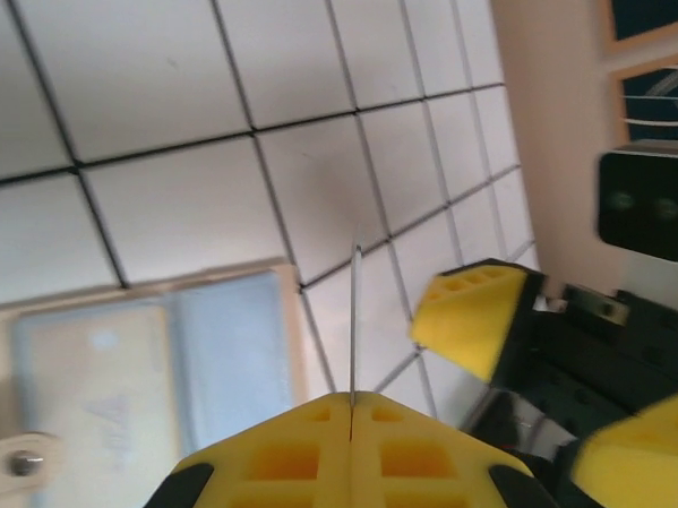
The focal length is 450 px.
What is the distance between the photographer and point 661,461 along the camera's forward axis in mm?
105

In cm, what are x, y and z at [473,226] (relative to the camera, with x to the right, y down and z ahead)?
(13.8, -2.8, 45.7)

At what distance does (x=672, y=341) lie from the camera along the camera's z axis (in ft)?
0.551

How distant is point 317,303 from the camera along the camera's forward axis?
292mm

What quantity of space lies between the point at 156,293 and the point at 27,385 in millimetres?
62

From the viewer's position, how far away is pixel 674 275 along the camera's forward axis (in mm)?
184

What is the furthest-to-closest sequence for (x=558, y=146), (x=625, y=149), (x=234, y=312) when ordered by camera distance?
(x=558, y=146) → (x=234, y=312) → (x=625, y=149)

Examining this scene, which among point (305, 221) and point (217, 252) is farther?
point (305, 221)

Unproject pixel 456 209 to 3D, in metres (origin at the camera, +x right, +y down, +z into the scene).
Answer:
(0.114, -0.043, 0.433)

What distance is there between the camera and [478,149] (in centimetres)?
47.5

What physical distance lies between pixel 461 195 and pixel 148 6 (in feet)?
1.039

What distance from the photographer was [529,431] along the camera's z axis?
48.5cm

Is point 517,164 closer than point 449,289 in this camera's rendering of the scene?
No

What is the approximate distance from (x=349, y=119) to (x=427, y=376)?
0.221 m

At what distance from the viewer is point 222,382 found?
0.232 m

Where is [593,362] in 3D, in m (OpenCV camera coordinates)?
(0.111, 0.047, 0.192)

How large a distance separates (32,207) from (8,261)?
0.076 feet

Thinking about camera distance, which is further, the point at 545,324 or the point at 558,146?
the point at 558,146

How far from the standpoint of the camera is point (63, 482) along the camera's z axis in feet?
0.587

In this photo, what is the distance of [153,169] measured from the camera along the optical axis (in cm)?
21.7

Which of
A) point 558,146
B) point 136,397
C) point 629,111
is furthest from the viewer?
point 558,146

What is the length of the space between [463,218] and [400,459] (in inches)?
15.51

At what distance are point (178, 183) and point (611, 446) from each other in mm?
207
